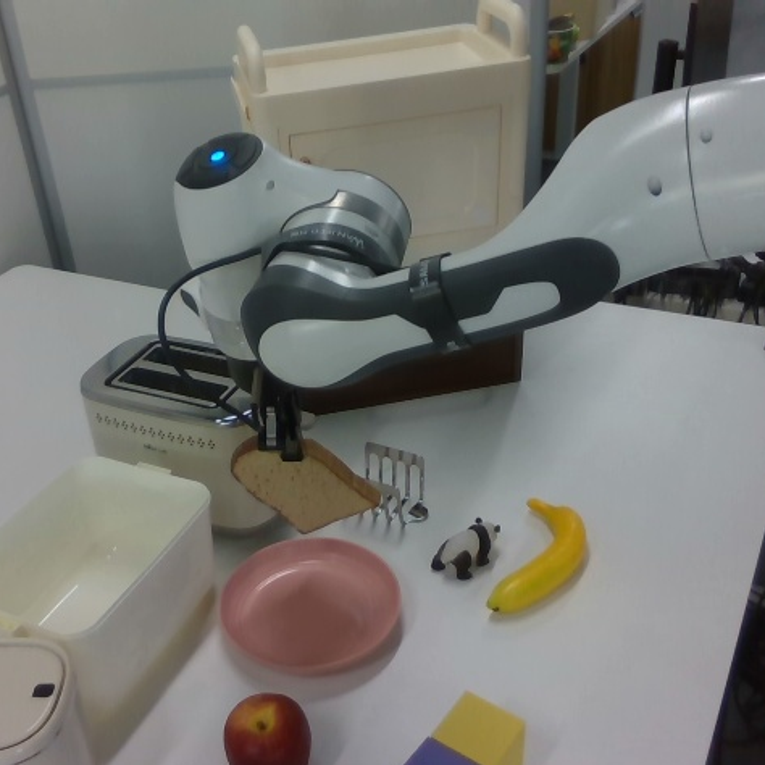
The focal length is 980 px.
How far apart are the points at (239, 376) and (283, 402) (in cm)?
5.1
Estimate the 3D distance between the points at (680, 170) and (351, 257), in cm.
21.9
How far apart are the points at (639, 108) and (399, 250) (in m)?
0.195
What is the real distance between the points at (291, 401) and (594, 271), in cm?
36.2
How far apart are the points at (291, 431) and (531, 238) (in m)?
0.387
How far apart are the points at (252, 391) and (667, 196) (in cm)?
40.3
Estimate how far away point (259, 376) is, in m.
0.856
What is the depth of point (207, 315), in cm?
81.7
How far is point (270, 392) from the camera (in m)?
0.871
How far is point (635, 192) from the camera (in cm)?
59.6
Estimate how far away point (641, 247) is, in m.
0.610
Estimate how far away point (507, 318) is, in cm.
63.7
